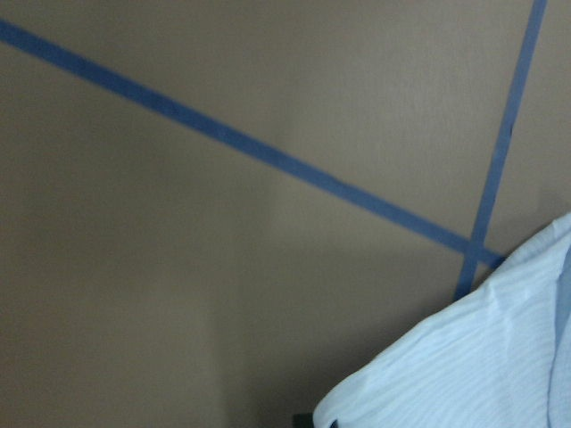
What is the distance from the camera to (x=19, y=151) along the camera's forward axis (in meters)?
0.201

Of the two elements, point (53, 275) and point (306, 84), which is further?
point (306, 84)

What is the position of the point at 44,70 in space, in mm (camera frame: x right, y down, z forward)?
(-120, -73, 206)

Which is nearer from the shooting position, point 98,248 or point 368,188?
point 98,248

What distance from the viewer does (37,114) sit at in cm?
20.4

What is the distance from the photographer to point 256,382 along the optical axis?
8.63 inches

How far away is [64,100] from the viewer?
0.680 ft

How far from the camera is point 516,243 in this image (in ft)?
0.863

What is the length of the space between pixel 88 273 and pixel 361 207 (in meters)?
0.150

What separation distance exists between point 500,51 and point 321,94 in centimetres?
13.3

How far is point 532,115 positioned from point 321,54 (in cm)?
15.1

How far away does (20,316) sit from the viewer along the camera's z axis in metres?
0.198

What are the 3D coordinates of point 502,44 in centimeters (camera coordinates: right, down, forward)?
(14.5, -11.5, 27.6)

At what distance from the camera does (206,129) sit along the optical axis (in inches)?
8.76

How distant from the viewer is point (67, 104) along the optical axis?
207 mm

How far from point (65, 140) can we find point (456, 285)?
0.231 metres

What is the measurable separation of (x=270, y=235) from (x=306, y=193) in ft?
0.103

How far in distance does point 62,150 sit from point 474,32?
0.850ft

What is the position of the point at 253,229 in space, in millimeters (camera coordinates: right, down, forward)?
(-17, 7, 226)

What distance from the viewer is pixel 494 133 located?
10.58 inches
